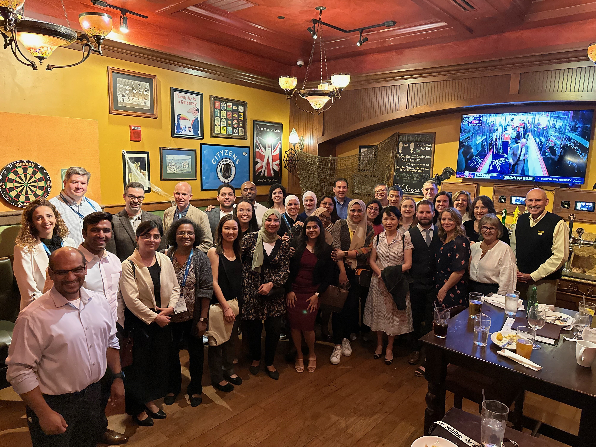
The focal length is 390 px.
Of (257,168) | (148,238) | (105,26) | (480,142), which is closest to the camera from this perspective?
(148,238)

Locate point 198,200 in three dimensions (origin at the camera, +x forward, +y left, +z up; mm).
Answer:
(6271, 1624, 382)

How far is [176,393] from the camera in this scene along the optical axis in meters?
3.13

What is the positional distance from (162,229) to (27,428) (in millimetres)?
1733

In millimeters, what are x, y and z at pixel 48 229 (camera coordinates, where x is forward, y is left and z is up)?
(2915, 1886, -43)

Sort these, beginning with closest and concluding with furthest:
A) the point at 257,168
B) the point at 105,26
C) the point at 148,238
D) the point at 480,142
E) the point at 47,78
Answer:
the point at 148,238 → the point at 105,26 → the point at 47,78 → the point at 480,142 → the point at 257,168

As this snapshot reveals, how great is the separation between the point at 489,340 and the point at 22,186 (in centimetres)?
471

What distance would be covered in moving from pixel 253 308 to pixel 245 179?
3836 millimetres

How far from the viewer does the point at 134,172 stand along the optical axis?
5.30m

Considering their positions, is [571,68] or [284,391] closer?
[284,391]

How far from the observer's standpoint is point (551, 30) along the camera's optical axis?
16.1 ft

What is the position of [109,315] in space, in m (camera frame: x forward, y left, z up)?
(2.07, 1.01, -0.49)

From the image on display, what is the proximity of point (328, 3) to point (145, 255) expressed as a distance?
12.7 ft

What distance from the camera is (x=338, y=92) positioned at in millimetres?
5479

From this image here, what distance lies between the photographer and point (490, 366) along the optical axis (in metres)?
2.17

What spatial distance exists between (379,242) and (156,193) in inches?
135

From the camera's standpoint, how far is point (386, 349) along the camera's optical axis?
401cm

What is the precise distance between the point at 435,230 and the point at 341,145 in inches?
162

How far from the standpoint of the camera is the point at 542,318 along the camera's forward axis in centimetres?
244

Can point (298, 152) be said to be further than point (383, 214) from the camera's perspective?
Yes

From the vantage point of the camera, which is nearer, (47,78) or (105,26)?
(105,26)

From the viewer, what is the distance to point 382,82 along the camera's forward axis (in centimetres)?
647

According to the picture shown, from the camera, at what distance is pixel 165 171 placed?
5.70m
